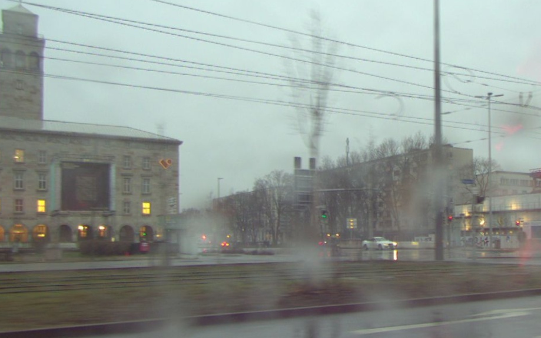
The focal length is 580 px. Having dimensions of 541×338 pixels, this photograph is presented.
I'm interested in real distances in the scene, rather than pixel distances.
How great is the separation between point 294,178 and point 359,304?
122 ft

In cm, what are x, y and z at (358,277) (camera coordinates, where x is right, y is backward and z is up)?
(220, -1415, -261)

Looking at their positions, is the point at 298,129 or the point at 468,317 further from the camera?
the point at 298,129

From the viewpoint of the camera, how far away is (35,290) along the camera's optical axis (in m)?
12.1

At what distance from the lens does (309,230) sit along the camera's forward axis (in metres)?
12.1

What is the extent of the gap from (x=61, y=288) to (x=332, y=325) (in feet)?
18.9

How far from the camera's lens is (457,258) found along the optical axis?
2358 cm

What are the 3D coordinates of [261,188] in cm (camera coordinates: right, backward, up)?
(-75, -4976, -164)

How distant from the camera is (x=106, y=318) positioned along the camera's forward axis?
8.63 m

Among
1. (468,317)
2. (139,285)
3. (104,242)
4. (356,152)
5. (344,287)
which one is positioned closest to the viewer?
(468,317)

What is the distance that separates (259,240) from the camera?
49722mm

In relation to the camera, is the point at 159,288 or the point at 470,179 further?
the point at 470,179

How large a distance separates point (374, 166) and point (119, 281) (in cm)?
1553

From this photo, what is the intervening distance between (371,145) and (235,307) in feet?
61.5

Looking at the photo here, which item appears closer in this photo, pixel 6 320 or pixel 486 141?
pixel 6 320

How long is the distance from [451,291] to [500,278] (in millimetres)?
3247

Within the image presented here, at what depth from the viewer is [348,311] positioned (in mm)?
9900

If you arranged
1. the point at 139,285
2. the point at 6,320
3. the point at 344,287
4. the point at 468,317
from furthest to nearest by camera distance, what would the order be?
the point at 139,285 → the point at 344,287 → the point at 468,317 → the point at 6,320

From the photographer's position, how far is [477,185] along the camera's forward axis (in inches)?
1092

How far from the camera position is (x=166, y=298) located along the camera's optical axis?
412 inches

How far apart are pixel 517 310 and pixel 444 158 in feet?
63.0

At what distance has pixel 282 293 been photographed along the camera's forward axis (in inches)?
443

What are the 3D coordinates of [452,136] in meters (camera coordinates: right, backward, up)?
(8.96, -28.12, 1.57)
